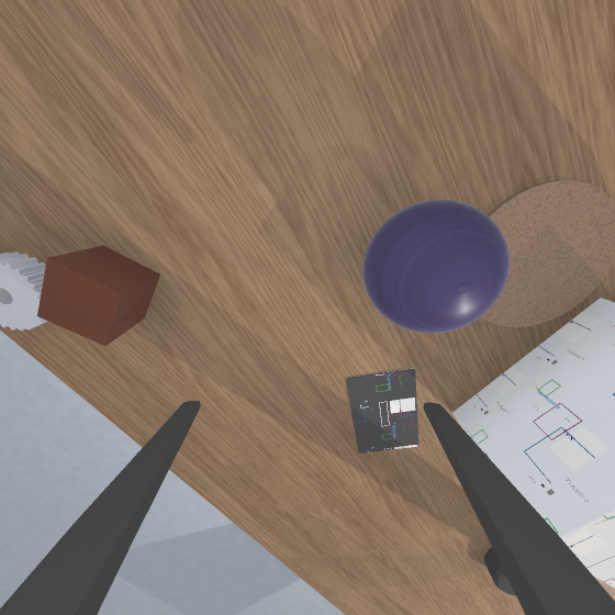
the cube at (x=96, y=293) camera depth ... 13.8 cm
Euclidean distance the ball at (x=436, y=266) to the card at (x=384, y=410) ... 15.2 cm
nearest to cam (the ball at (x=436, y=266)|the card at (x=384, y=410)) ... the ball
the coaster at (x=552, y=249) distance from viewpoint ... 15.7 cm
